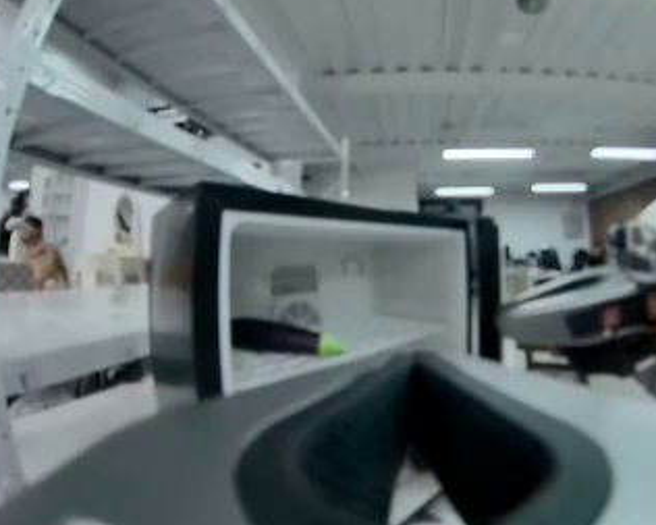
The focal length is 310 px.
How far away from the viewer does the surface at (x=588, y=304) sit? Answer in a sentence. From the viewpoint of this photo, the surface at (x=588, y=304) is 157 millimeters away.
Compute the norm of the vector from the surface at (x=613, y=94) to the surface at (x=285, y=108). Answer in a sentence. In the real scene, the surface at (x=613, y=94) and the surface at (x=285, y=108) are separated by 3178 millimeters, point to point.
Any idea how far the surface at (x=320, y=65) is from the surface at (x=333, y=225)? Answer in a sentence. Measured in 3D, the distance from the surface at (x=320, y=65) to the surface at (x=333, y=225) is 2806 millimeters.
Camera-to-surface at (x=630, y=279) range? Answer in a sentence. Seen from the camera, the surface at (x=630, y=279) lies at a depth of 149 millimeters.
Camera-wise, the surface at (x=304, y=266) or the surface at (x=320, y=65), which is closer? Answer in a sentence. Weighing the surface at (x=304, y=266) against the surface at (x=320, y=65) for camera distance, the nearer is the surface at (x=304, y=266).
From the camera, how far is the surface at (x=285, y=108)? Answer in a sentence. By my estimate, the surface at (x=285, y=108) is 1348 millimeters from the camera.
